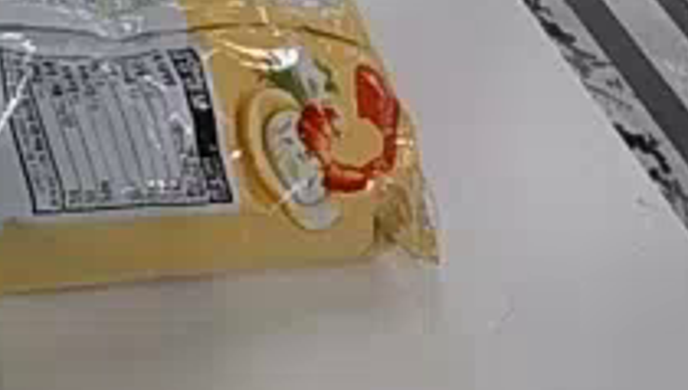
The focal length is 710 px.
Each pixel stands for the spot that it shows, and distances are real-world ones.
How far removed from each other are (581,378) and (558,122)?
0.645 ft

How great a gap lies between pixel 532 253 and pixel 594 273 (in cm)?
4.5

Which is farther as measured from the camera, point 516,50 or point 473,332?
point 516,50

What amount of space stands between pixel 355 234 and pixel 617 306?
0.667 feet

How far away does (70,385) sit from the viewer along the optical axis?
0.206m

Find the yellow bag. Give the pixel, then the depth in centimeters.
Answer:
(90, 122), 19.8 centimeters

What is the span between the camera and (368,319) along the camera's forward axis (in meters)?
0.294

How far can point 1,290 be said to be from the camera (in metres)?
0.187

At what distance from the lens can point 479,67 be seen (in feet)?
1.571

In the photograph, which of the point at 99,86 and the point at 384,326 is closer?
the point at 99,86

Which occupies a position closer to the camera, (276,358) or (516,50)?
(276,358)

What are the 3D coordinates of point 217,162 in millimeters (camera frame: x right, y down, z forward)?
(-39, -10, 217)

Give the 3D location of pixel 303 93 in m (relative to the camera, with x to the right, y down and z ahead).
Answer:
(-0.015, -0.035, 0.249)

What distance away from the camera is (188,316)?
9.66 inches

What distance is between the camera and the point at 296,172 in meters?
0.236

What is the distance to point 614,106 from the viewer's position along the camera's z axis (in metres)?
2.588

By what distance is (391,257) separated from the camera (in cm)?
32.3

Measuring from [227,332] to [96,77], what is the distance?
0.101m
